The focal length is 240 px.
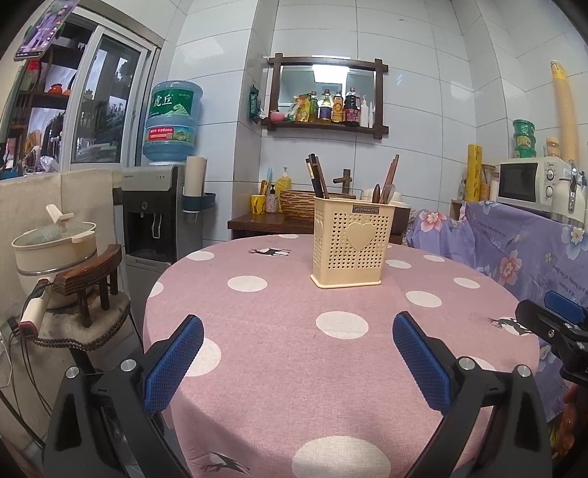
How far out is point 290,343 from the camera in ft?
0.83

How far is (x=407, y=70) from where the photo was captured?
3.796 ft

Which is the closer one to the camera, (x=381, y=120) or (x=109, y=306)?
(x=109, y=306)

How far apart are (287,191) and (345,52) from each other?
1118mm

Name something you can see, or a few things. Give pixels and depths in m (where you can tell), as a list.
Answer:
- round pink polka-dot table (282,347): 0.245 m
- water dispenser (156,216)
- cream pot (55,243)
- microwave (528,181)
- wooden utensil (388,181): 0.445 m
- cream perforated utensil holder (351,243): 0.397 m

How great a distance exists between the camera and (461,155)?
123.3 centimetres

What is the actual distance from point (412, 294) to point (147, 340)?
43.1cm

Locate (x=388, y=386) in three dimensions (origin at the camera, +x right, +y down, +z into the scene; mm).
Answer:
(91, 143, 183)

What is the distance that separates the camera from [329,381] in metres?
0.19

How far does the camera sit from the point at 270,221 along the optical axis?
1.09 metres

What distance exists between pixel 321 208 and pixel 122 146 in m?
1.09

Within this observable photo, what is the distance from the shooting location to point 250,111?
1.11 metres

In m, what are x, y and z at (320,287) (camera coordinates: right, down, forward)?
(0.047, 0.086, 0.409)

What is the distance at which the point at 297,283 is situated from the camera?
0.42 m

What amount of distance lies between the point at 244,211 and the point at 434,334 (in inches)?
44.94

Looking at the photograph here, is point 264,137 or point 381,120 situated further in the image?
point 264,137

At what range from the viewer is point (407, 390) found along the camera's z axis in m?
0.17

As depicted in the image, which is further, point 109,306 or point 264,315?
point 109,306
